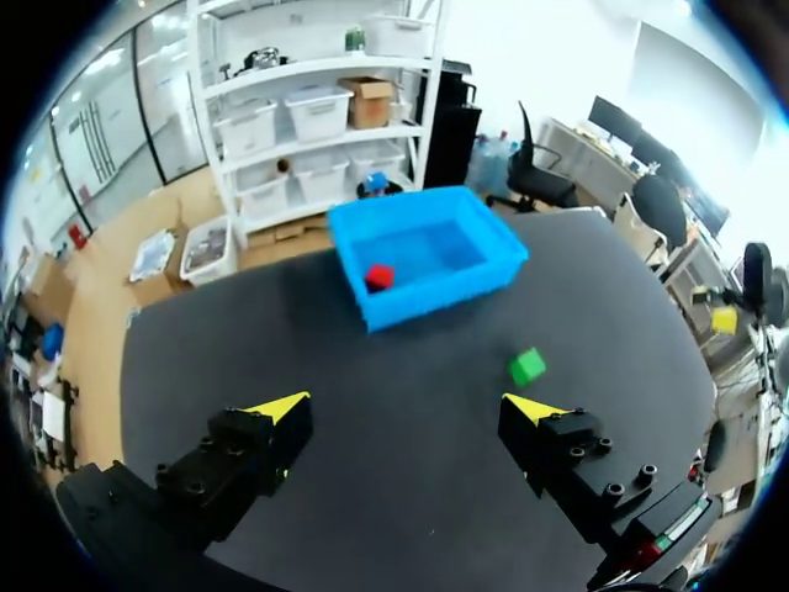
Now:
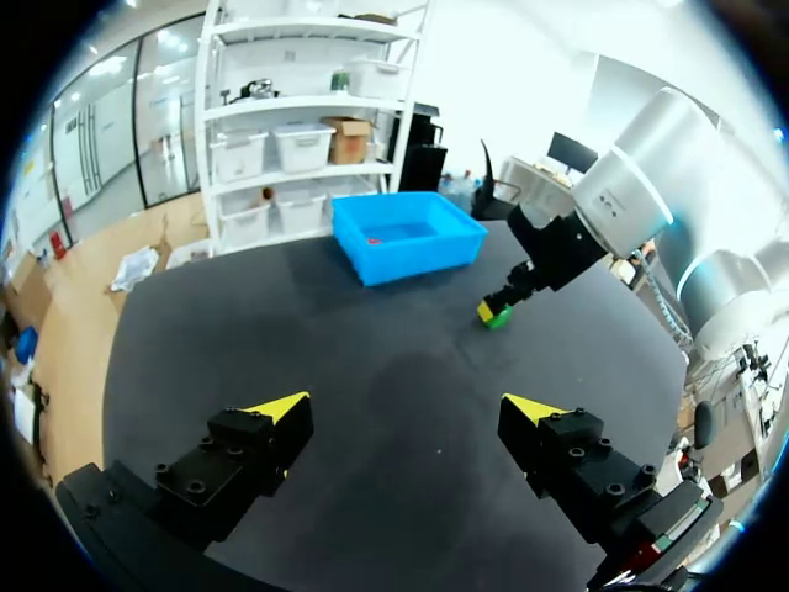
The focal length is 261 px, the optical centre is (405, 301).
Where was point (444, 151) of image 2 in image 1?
[478, 111]
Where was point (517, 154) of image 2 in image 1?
[556, 118]
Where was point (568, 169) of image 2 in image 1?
[611, 136]
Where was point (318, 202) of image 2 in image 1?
[340, 170]
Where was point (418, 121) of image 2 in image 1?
[448, 79]
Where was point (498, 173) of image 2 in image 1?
[537, 135]
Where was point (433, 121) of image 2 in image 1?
[465, 79]
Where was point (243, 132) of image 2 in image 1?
[252, 103]
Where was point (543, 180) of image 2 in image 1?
[584, 146]
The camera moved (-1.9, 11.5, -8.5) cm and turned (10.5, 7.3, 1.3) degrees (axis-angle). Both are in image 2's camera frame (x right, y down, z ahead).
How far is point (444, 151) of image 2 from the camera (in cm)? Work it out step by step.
Same point in image 1: (478, 111)
Lens distortion: too large to triangulate
Estimated depth ≈ 160.5 cm
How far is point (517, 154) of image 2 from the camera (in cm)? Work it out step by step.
Same point in image 1: (556, 118)
Lens distortion: too large to triangulate
Estimated depth ≈ 229.8 cm
